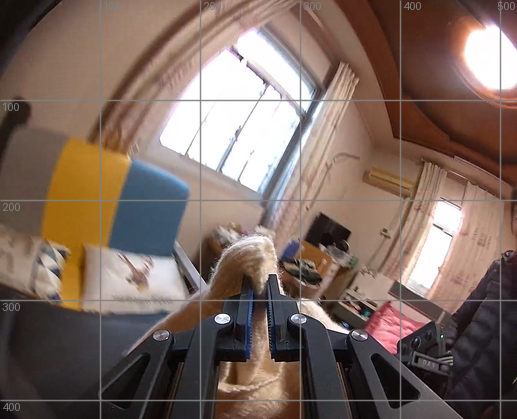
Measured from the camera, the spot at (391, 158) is 259 cm away.
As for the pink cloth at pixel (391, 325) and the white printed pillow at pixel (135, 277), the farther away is the pink cloth.
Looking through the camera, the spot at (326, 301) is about 257 cm away.
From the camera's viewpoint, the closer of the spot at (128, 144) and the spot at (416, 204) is the spot at (128, 144).
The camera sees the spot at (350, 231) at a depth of 259 cm.
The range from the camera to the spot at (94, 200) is 66 cm.
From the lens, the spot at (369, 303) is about 224 cm away.
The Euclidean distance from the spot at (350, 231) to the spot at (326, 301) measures 105 cm.
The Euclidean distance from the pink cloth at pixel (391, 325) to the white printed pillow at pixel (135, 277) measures 241 cm.
